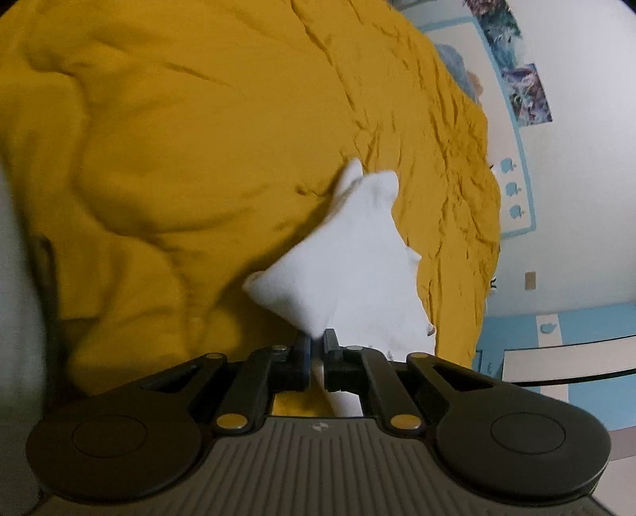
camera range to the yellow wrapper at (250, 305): not in view
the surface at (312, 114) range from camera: 0.248 metres
